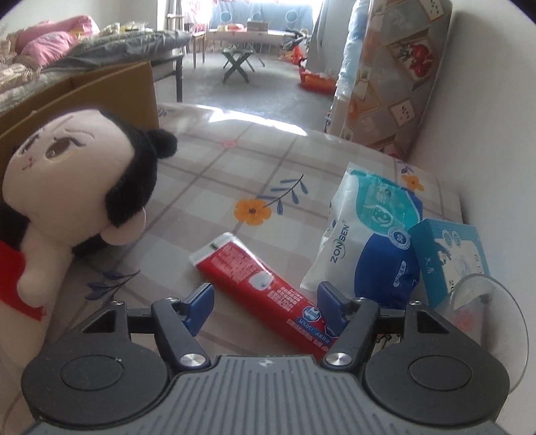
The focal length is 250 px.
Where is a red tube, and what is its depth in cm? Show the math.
Location: (255, 284)
Opposite edges: (251, 312), (280, 278)
Size in the image = sqrt((280 - 251)^2 + (312 - 278)^2) = 45 px
Physical size ≈ 3.0 cm
Distance from the camera = focal length * physical size / size in the image = 250 * 3.0 / 45 = 16.7 cm
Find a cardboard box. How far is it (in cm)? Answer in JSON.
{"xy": [111, 87], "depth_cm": 22.8}
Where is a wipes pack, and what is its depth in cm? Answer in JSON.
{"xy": [365, 241], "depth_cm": 16.1}
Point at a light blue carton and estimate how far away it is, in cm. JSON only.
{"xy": [449, 254], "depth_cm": 14.8}
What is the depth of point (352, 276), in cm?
15.9
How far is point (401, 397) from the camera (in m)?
0.04
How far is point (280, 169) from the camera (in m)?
0.28
